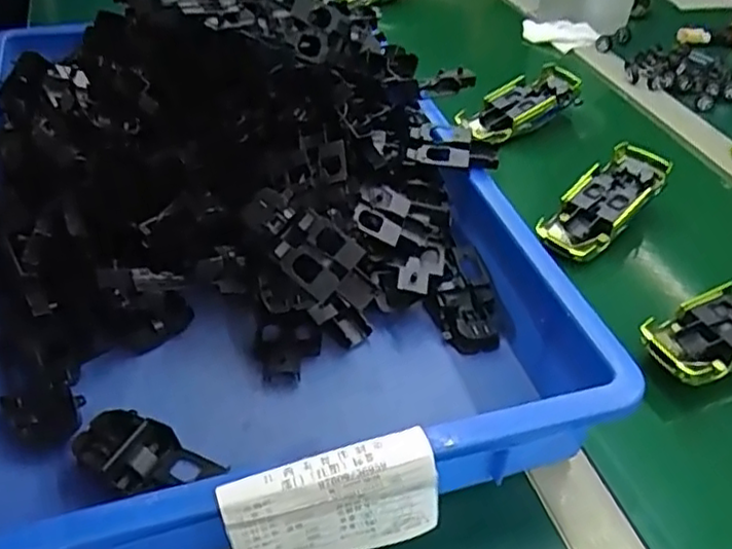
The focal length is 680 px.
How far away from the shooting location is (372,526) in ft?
1.108

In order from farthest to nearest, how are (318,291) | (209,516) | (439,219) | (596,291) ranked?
(596,291), (439,219), (318,291), (209,516)

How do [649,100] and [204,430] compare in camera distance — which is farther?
[649,100]

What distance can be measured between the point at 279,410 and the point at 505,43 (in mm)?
1363

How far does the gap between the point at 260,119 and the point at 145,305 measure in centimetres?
15.6

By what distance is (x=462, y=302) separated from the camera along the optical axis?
47.8 cm

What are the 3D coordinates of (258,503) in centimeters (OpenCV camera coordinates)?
(-4.8, 10.2, 30.5)

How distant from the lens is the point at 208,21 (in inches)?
18.24

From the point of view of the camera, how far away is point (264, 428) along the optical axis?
16.50 inches

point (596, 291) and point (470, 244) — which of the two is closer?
point (470, 244)

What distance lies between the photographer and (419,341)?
472mm

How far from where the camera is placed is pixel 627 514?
39.7 cm

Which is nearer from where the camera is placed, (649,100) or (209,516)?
(209,516)

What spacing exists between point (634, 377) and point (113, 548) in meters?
0.267

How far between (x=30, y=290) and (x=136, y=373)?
0.082 metres

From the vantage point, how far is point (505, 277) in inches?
18.90

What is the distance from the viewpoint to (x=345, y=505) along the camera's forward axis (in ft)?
1.071

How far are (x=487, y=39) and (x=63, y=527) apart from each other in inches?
59.26

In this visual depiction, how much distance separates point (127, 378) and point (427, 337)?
0.199m

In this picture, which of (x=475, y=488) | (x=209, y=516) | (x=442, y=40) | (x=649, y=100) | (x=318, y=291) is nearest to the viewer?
(x=209, y=516)

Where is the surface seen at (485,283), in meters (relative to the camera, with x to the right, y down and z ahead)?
(0.086, 0.006, 0.489)

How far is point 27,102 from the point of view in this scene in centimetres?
57.2

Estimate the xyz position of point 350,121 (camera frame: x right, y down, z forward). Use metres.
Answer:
(-0.012, -0.116, 0.517)
